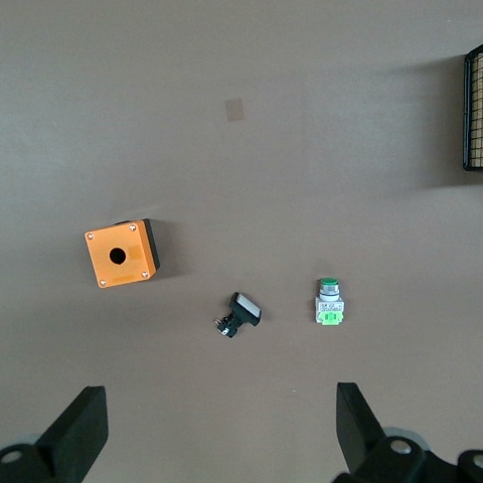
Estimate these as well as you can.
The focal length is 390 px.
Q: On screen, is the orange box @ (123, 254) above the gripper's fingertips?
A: Yes
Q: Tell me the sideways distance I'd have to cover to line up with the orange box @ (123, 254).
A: 15.9 cm to the left
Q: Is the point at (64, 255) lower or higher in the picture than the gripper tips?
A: Higher
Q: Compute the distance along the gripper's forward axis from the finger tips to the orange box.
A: Around 36.3 cm
